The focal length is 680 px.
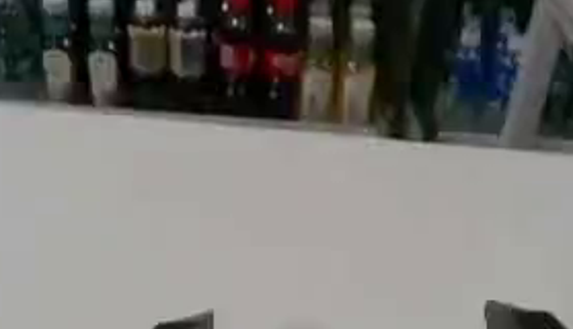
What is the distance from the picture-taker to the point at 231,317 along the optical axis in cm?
27.6

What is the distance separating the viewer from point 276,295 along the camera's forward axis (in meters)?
0.288

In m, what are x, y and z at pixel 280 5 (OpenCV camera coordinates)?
(-0.008, -0.257, 1.116)

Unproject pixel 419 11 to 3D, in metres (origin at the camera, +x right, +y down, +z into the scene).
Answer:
(0.197, -0.225, 0.995)

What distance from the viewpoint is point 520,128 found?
990mm

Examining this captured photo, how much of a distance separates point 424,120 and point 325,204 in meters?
0.803

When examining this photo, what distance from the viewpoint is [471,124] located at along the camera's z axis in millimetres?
1167

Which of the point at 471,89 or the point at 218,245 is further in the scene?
the point at 471,89

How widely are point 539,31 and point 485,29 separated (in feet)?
0.898

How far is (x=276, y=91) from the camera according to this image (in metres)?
1.179

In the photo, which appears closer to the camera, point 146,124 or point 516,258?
point 516,258

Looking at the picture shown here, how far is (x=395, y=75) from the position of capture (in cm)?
115.0

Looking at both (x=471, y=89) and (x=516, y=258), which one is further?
(x=471, y=89)

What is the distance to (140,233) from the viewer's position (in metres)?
0.317

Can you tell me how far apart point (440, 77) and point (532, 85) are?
0.161 m

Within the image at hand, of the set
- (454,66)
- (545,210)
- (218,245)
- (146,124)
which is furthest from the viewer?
(454,66)

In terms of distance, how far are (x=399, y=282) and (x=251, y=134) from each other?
5.48 inches

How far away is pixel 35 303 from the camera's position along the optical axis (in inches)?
10.92

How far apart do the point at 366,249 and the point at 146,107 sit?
3.099 ft

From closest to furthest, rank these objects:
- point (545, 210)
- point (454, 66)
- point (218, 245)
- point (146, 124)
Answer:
point (218, 245) → point (545, 210) → point (146, 124) → point (454, 66)

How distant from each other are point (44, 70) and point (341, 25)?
0.517 meters

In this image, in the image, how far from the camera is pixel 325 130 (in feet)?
3.976

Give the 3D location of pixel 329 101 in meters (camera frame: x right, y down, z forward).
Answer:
(0.076, -0.108, 1.182)
